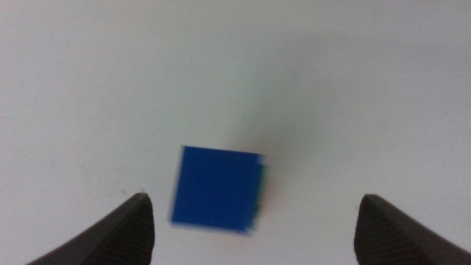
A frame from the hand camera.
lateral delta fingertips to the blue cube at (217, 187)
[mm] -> Left 19 mm
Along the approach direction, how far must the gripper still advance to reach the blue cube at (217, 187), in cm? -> 9.3 cm
